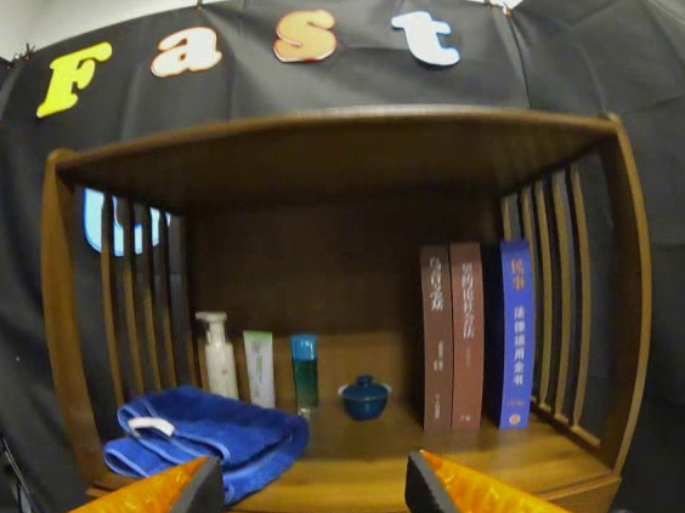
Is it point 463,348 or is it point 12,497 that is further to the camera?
point 12,497

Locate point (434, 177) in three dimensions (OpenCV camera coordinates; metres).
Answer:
(0.121, -0.121, 0.508)

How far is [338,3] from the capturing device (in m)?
1.10

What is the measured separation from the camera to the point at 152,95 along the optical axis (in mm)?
1008

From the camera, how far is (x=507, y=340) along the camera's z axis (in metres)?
0.44

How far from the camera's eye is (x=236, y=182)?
0.47 m

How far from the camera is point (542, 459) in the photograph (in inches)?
13.12

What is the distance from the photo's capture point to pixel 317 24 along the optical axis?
1.07 metres

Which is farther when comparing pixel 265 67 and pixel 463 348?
pixel 265 67

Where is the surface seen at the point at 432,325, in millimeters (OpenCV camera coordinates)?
(110, 94, 464)

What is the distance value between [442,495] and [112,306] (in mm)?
432

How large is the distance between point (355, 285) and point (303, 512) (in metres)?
0.42

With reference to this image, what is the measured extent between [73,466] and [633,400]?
4.609ft

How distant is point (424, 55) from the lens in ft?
3.51

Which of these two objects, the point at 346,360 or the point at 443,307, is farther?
the point at 346,360

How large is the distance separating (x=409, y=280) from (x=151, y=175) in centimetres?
42.8

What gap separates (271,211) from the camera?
66.3 cm
